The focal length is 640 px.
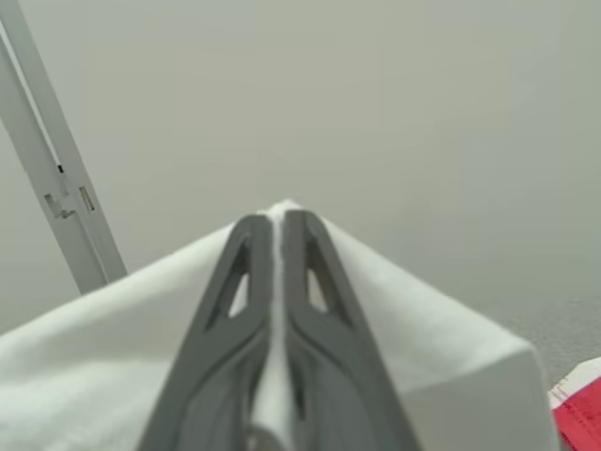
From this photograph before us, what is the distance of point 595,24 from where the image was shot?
0.74 metres

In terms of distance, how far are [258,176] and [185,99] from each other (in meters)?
0.13

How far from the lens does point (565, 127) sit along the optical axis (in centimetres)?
79.2

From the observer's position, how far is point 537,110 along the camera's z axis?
784 mm

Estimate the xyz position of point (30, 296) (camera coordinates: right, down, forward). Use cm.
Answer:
(-37.6, 10.1, 88.8)

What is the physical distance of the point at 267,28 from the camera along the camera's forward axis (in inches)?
29.36

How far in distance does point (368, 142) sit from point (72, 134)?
0.37 metres

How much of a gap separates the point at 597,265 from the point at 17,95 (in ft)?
2.51

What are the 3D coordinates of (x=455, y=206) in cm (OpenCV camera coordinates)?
(19.4, -2.3, 83.2)

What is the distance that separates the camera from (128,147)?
0.80 metres

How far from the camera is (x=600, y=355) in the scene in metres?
0.50

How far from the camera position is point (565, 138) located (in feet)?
2.62

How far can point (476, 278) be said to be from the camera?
87.0 centimetres

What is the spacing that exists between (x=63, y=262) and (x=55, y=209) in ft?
0.26

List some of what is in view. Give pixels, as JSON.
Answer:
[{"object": "white sleeve", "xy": [48, 443]}]
